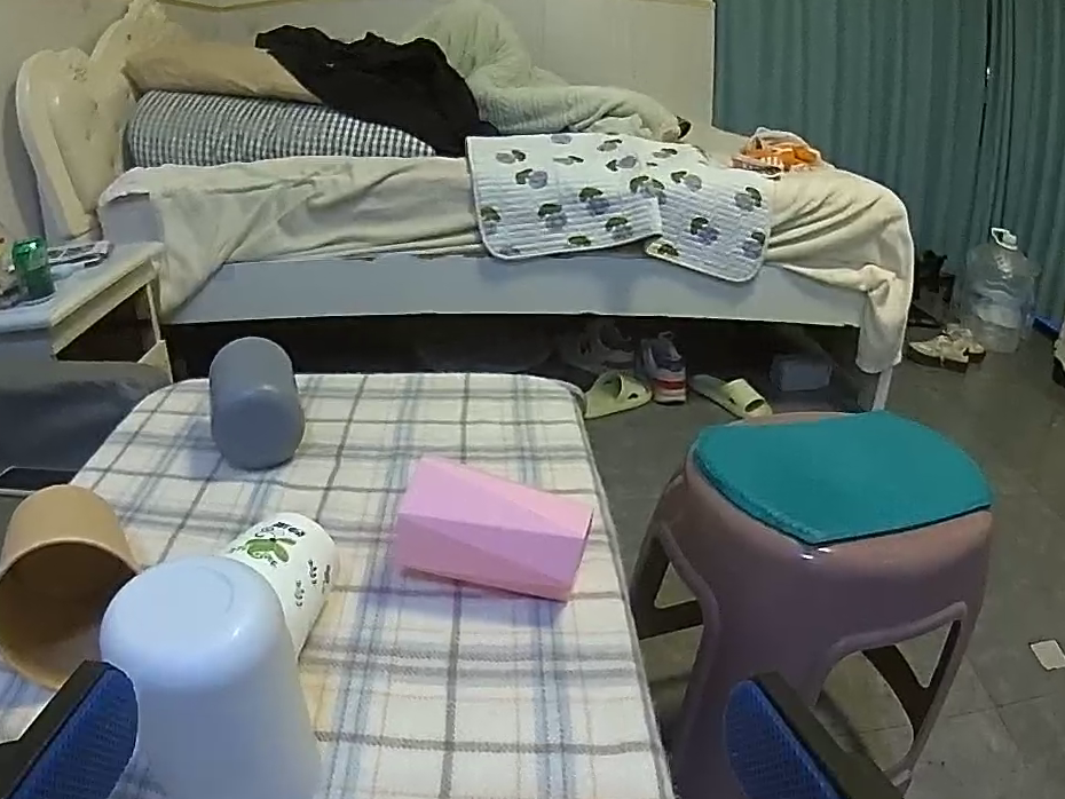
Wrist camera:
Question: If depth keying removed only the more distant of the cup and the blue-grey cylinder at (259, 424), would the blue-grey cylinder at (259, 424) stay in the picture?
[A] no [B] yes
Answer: [A] no

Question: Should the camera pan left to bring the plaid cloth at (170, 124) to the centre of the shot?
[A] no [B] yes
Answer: [B] yes

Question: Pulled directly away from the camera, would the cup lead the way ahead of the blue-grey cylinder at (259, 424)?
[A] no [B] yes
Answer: [A] no

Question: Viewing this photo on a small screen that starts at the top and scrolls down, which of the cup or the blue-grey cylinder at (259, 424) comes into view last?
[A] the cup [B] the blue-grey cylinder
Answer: [A] the cup

